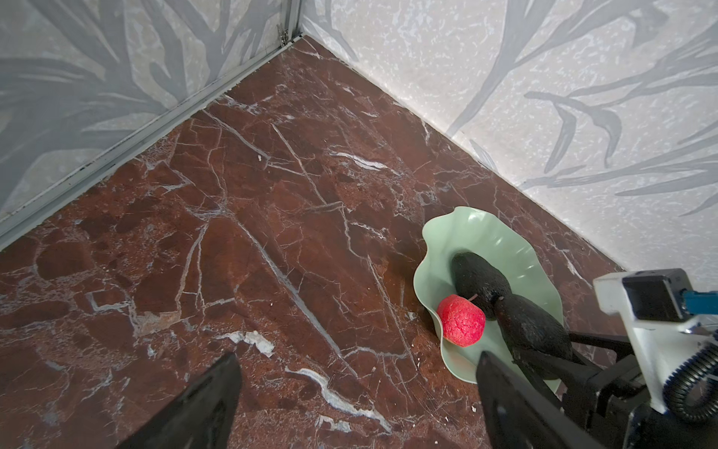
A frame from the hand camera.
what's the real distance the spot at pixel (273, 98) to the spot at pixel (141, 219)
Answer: 242 millimetres
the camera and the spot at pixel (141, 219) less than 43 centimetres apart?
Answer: yep
